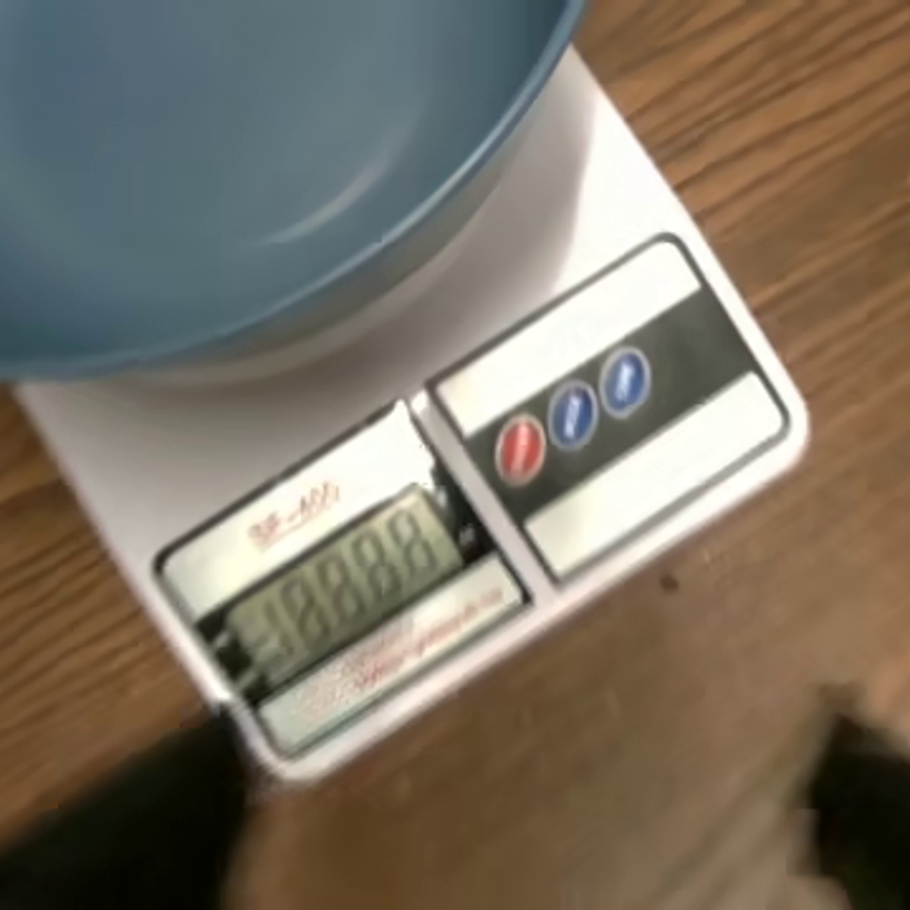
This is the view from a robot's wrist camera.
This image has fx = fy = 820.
Q: to reach the scale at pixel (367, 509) do the jaws go right?
A: no
Q: What is the remaining forward travel for the fingers to reach the scale?
A: Close to 91 mm.
